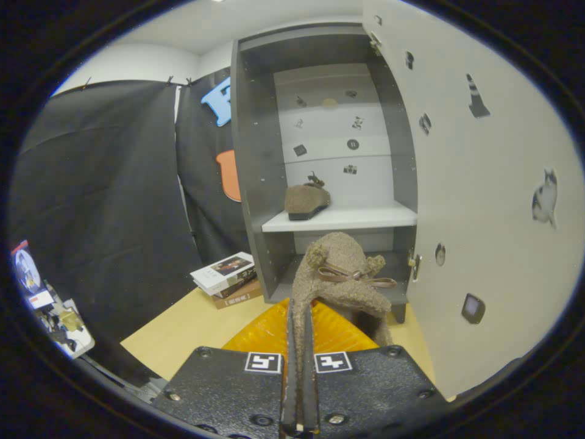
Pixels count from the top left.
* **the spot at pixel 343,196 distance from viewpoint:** 0.281 m
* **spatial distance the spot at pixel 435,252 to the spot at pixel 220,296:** 0.268 m
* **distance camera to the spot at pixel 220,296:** 0.255 m
